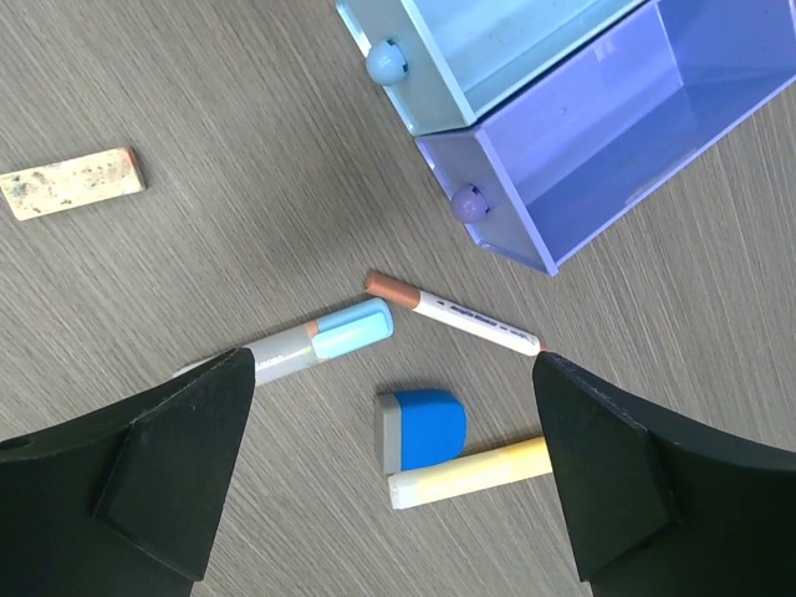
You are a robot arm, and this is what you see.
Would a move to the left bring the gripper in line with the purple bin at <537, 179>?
No
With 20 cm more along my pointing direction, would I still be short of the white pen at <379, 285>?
No
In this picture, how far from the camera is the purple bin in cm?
28.5 cm
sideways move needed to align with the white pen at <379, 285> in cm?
0.9 cm to the left
